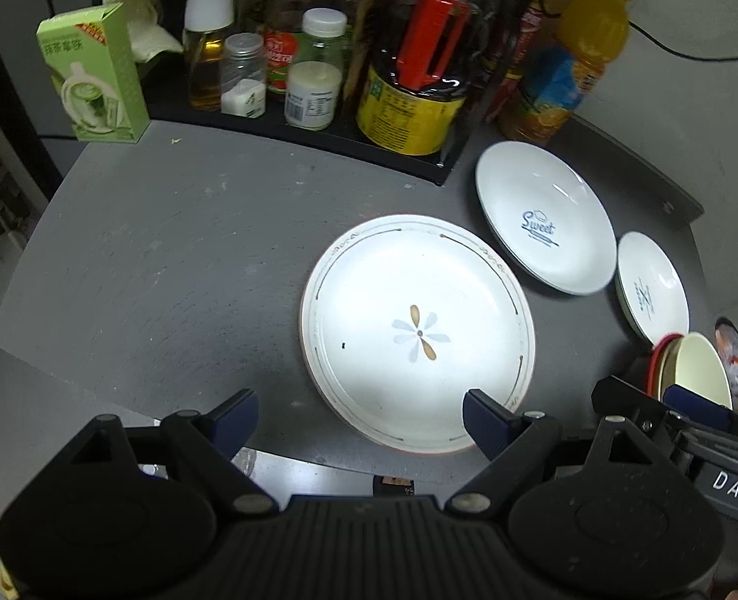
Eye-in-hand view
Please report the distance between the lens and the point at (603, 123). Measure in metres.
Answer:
About 0.453 metres.
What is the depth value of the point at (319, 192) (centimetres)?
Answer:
About 34.6 centimetres.
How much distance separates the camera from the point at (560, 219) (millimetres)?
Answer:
About 407 millimetres.
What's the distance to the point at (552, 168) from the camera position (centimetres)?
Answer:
About 40.9 centimetres.
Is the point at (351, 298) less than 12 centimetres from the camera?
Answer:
No.
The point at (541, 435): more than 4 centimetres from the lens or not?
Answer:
Yes.
